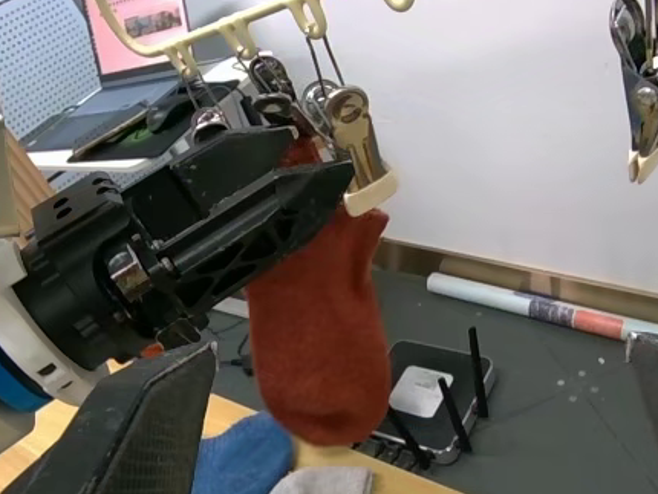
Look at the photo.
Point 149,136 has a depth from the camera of 113.5 cm.
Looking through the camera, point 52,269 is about 18.3 cm away.
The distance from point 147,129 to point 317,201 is 104.3 cm.
